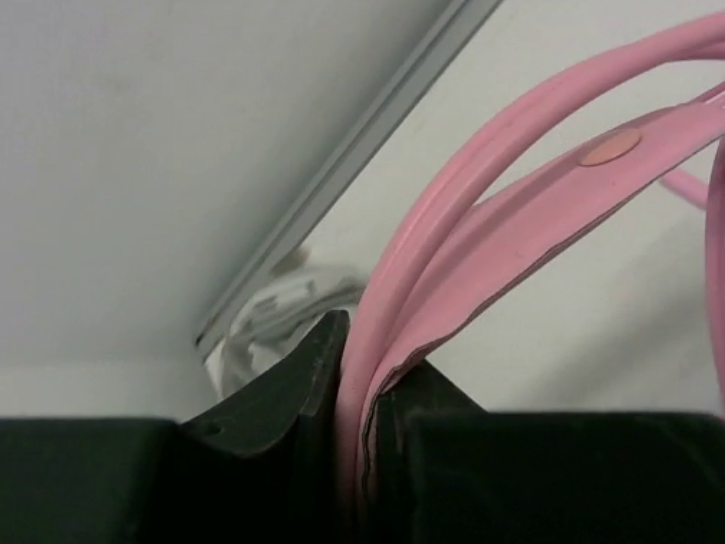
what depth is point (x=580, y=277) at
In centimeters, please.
Around 39.2 centimeters.
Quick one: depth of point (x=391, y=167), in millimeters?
I'd say 511 millimeters.
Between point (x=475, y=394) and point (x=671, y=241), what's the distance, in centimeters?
Close to 18.1 centimeters.
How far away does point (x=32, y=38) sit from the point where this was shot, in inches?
Depth: 15.4 inches.
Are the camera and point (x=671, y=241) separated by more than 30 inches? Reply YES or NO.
NO
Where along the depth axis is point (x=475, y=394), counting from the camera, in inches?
17.3 inches, roughly.
